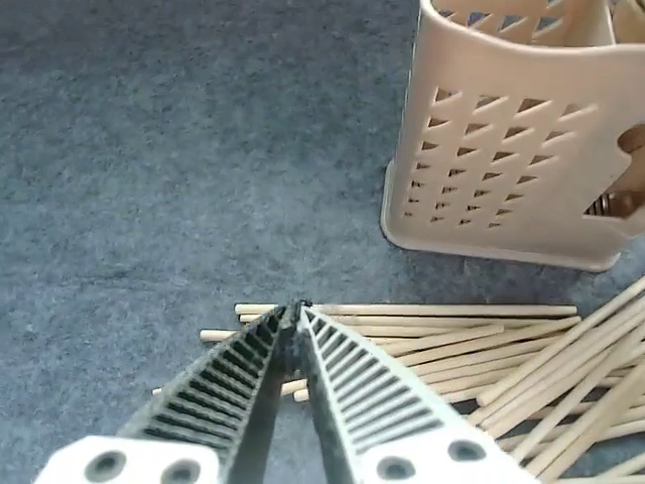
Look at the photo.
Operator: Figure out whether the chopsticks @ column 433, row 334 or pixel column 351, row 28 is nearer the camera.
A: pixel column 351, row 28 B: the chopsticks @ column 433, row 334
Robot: B
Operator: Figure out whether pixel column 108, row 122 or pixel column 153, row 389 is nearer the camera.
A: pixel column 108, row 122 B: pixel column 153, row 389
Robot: B
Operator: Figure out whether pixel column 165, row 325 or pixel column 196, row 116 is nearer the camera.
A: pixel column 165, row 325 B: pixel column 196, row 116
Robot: A
